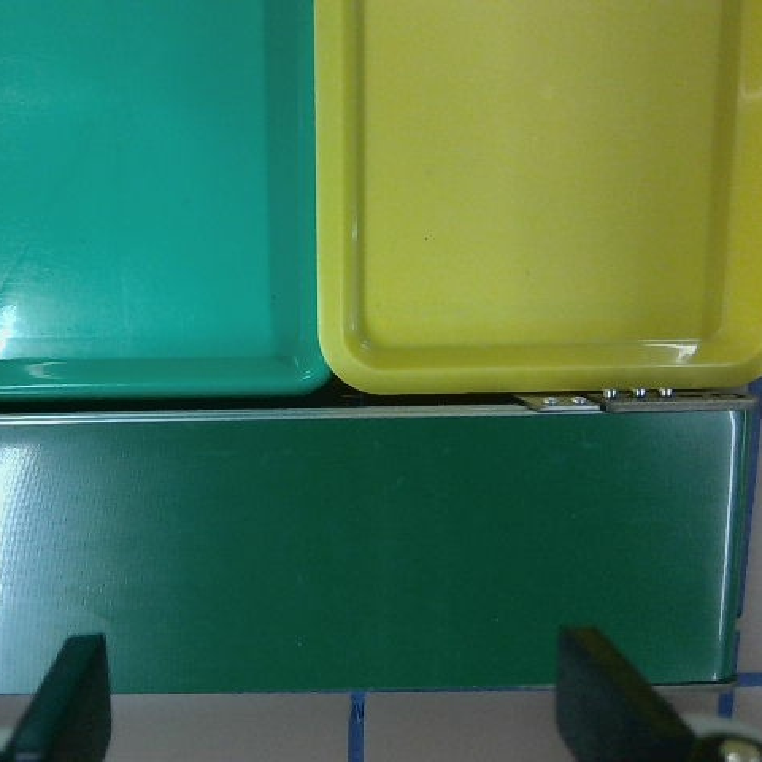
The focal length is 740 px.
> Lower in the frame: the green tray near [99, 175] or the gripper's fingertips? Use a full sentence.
In the frame, the gripper's fingertips appear lower than the green tray near [99, 175].
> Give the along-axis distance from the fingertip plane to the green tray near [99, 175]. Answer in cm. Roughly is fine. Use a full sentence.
The approach depth from the fingertips to the green tray near [99, 175] is about 28 centimeters.
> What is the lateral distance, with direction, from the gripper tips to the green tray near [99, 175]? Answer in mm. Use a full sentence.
For the fingers to line up with the green tray near [99, 175], the hand should shift 113 millimeters to the left.
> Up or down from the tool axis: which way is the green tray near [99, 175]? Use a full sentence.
In the gripper's frame, pointing straight at the green tray near [99, 175] requires the gripper to move up.
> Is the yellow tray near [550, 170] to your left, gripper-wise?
no
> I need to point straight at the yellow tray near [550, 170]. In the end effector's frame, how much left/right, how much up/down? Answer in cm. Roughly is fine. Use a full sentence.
The in-plane displacement from the gripper axis to the yellow tray near [550, 170] amounts to 15 centimeters to the right and 15 centimeters up.
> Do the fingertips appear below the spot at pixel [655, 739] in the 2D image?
No.
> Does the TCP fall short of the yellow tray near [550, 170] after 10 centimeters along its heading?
yes
